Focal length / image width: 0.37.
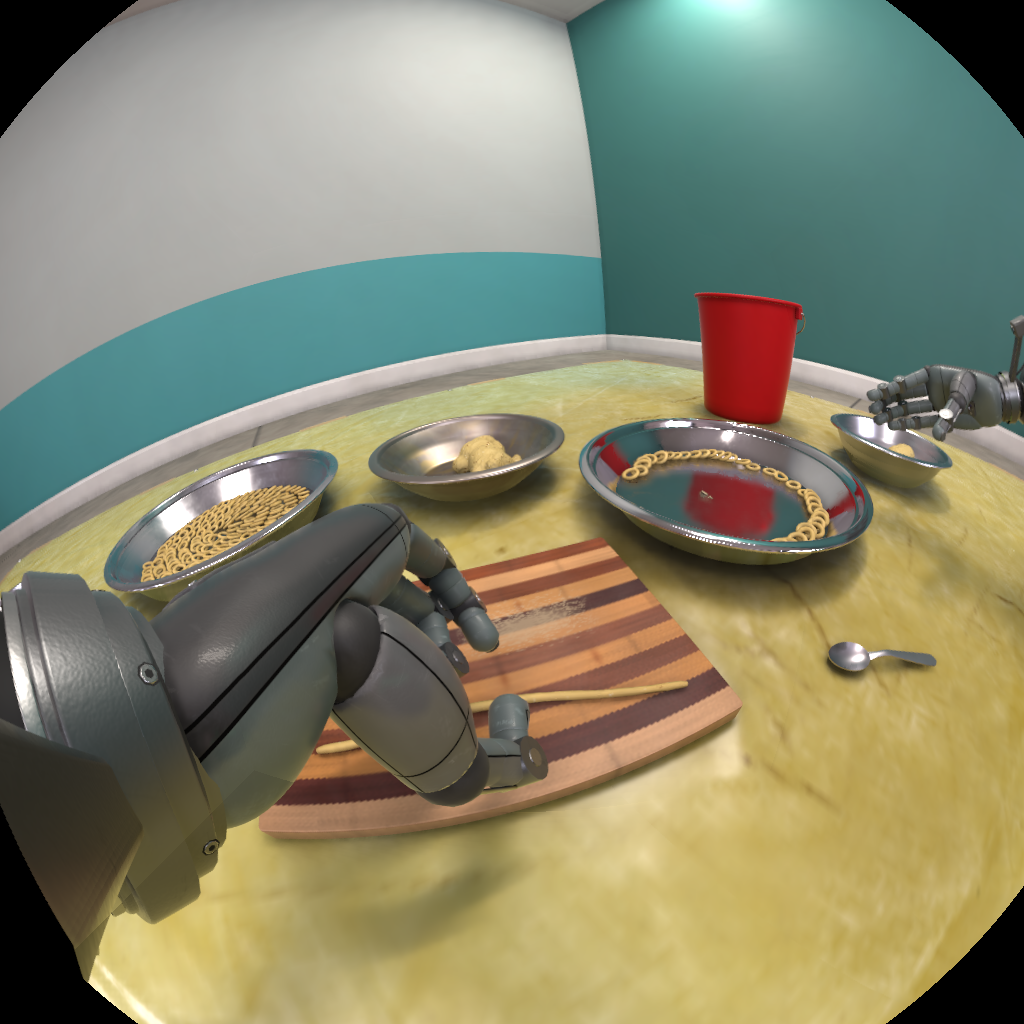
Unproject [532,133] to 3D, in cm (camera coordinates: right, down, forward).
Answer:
(11.3, -209.4, 137.1)

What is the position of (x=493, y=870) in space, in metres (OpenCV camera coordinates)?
(-0.010, 0.193, 0.142)

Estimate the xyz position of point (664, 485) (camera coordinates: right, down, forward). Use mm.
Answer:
(213, -37, 505)

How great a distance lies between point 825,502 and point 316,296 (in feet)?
5.80

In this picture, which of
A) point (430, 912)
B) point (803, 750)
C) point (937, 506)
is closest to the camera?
point (430, 912)

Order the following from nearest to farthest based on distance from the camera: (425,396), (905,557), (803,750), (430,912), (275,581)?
(275,581) < (430,912) < (803,750) < (905,557) < (425,396)

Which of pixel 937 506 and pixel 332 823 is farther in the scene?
pixel 937 506

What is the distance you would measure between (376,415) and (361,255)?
2.857 feet

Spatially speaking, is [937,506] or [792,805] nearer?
[792,805]

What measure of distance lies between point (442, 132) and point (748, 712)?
7.401ft

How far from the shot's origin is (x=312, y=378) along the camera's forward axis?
1413 mm

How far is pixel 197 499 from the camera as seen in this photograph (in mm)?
590

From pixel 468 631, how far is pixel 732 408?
820 millimetres

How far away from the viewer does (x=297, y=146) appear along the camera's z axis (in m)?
0.90

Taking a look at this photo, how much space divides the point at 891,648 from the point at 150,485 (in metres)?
1.72

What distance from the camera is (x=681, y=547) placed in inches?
14.66

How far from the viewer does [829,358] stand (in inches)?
44.29

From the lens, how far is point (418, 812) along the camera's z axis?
0.532ft

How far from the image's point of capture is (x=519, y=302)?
1.80m

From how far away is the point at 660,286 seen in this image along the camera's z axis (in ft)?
5.61

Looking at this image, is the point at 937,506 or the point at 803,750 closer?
the point at 803,750

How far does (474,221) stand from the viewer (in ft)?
4.87

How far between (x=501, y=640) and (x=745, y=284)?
188.8 cm
